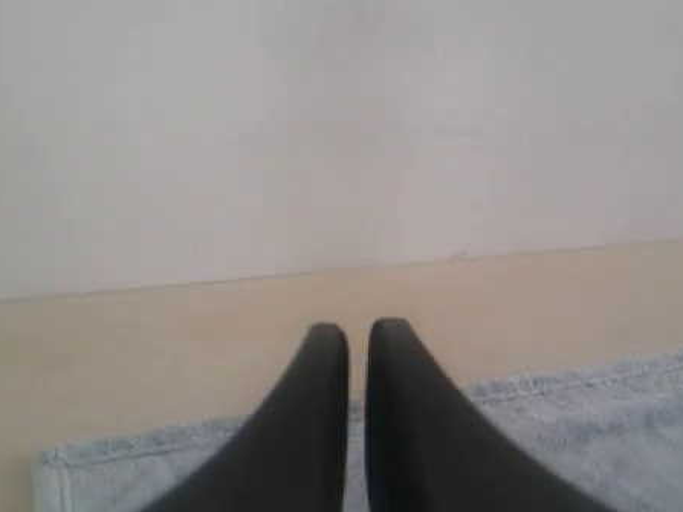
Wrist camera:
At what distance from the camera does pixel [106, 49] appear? Roughly 60.0 cm.
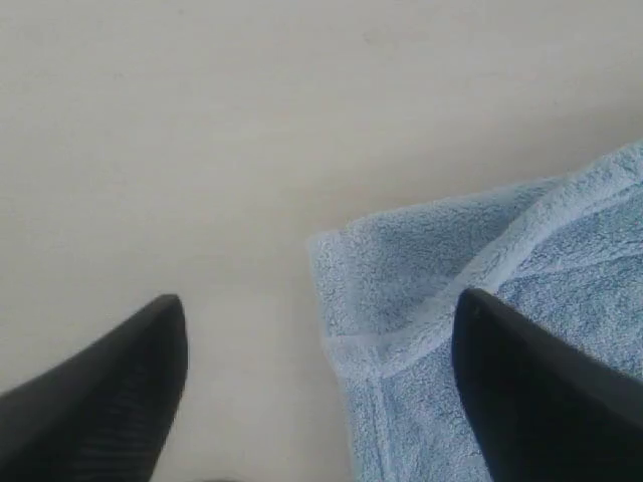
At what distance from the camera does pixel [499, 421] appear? Roughly 9.7 cm.
